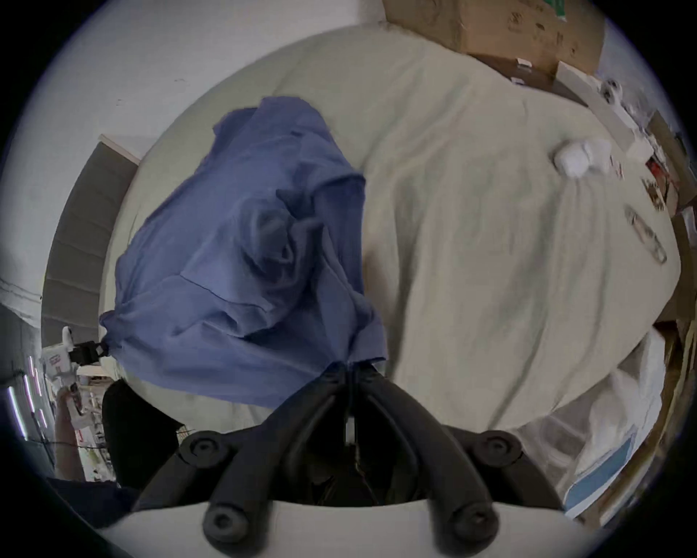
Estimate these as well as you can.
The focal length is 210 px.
**Could you estimate how far pixel (x=341, y=117) is from the camera in centimetres?**
20.8

**Need the farther of pixel (x=497, y=135) and pixel (x=493, y=370) from the camera.**
pixel (x=497, y=135)

**how far is it pixel (x=227, y=150) to pixel (x=497, y=173)
Give it in centimetres.**
31.4

**Looking at this photo, is pixel (x=398, y=369) or pixel (x=227, y=150) farther from where the picture was taken?**
pixel (x=227, y=150)

**Of pixel (x=497, y=173) and pixel (x=484, y=343), is the latter farther from the camera?**
no

**Can you estimate how far pixel (x=497, y=135) is from pixel (x=341, y=117) in centimetres?**
19.0

